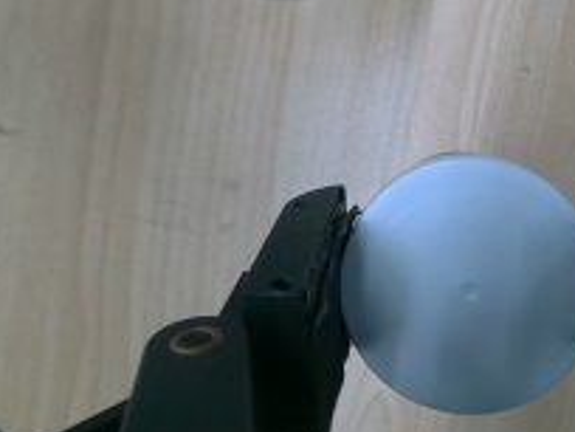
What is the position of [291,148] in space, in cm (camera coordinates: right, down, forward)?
(0.2, -2.5, 23.2)

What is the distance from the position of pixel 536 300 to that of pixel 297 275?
34 millimetres

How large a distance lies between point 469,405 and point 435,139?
141mm

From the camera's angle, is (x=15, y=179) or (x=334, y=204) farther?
(x=15, y=179)

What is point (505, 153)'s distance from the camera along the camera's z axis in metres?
0.21

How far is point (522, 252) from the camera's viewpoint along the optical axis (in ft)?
0.27

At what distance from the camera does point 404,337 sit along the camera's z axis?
8.8 cm

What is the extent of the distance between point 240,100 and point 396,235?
0.16 meters

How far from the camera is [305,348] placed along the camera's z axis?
7.6 cm

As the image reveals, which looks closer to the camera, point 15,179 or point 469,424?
point 469,424

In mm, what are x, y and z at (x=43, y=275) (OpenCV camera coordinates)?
(-96, 24, 270)

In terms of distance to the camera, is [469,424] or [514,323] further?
[469,424]

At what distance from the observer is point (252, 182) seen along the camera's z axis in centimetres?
23.8

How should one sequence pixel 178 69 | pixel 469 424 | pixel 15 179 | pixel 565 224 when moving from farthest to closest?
pixel 15 179
pixel 178 69
pixel 469 424
pixel 565 224

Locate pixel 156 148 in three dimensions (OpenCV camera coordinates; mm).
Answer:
(-49, -26, 249)

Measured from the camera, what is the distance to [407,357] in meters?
0.09

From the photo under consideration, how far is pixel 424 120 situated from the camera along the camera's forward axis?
21.5cm

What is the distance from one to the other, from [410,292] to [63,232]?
207mm

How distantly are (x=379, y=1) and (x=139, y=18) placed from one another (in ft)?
0.30

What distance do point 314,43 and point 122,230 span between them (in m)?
0.10

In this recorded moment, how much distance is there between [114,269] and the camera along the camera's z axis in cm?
26.0

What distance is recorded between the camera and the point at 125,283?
259 mm

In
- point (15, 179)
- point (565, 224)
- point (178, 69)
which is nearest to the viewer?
point (565, 224)
